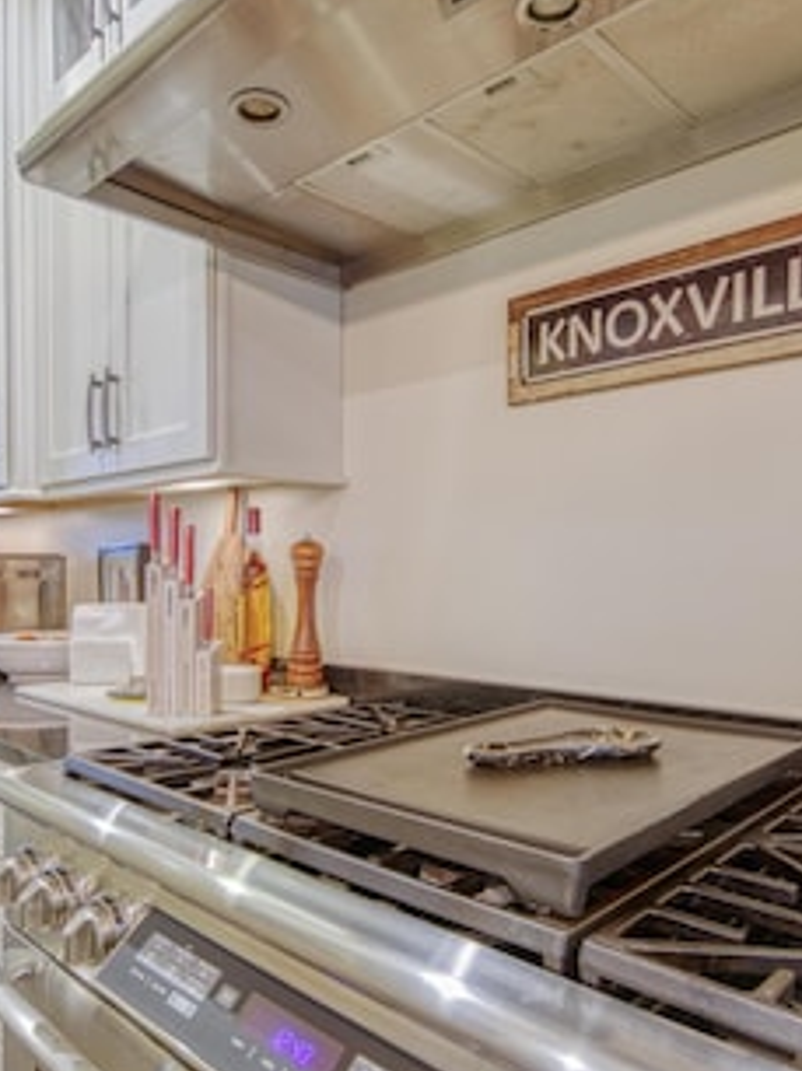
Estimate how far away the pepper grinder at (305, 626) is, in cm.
164.2
